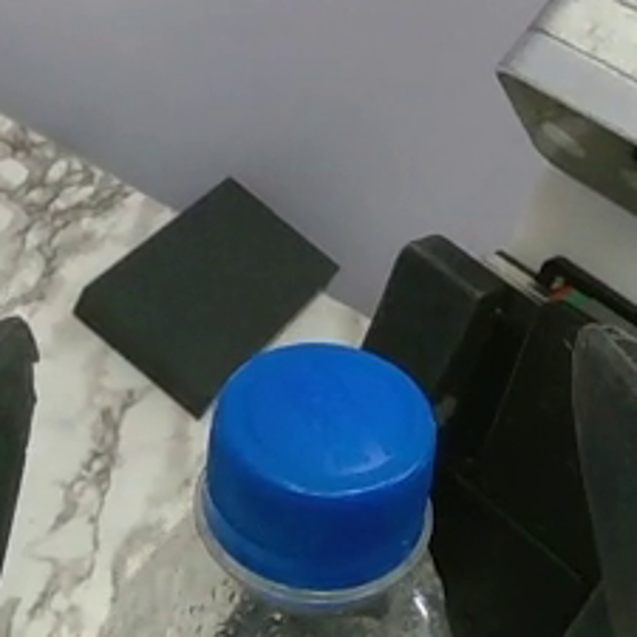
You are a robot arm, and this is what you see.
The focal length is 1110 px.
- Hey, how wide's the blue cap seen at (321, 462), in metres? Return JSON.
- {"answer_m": 0.029}
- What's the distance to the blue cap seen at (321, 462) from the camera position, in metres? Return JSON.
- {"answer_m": 0.137}
